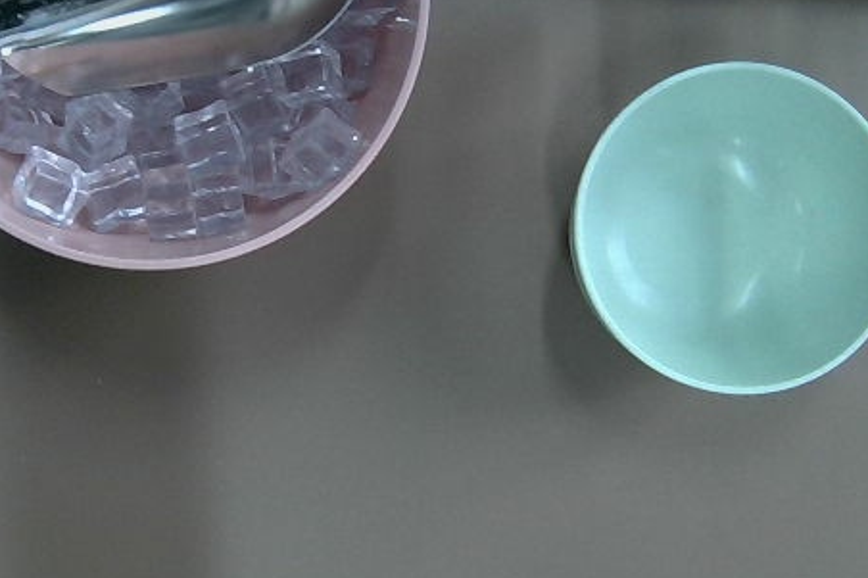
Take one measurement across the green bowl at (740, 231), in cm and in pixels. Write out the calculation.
Actual size ≈ 13.6 cm
Edges: (666, 377), (814, 81)
Apparent size = √((814 − 666)² + (377 − 81)²) = 331 px
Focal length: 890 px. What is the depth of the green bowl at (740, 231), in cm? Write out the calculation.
Distance from the camera = focal length × actual size / apparent size = 890 × 13.6 / 331 = 36.6 cm
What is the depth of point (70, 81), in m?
0.339
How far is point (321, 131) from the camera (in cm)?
34.8
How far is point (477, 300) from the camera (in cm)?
41.0
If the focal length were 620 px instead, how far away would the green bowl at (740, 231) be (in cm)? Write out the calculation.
Distance from the camera = focal length × actual size / apparent size = 620 × 13.6 / 331 = 25.5 cm
